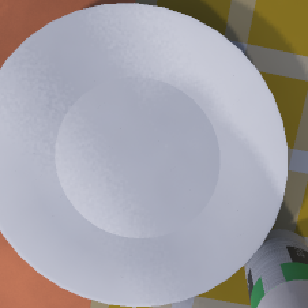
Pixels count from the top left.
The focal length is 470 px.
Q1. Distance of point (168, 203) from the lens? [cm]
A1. 29.7 centimetres

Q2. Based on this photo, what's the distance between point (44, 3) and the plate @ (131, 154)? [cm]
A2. 10.0 centimetres

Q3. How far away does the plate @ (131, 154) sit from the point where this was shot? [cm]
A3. 29.4 centimetres

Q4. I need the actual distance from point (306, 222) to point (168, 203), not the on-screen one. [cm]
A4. 9.1 centimetres

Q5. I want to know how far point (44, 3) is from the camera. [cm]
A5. 28.7 centimetres

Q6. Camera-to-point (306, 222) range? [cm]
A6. 29.3 centimetres

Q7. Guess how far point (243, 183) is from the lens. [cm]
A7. 28.2 centimetres

